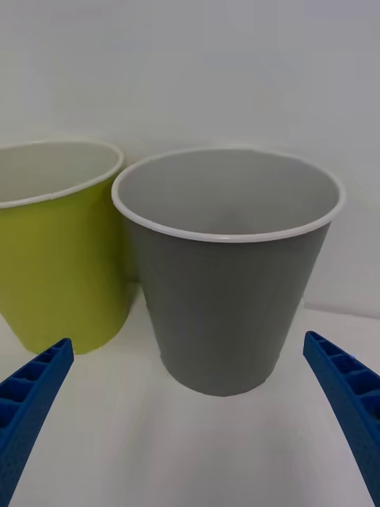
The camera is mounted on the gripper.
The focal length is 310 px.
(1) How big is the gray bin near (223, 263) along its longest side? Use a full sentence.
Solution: The true length of the gray bin near (223, 263), not its pixel size, is 25.9 centimeters.
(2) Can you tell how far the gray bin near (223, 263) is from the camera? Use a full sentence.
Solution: From where the picture was taken, the gray bin near (223, 263) is about 21.9 centimeters away.
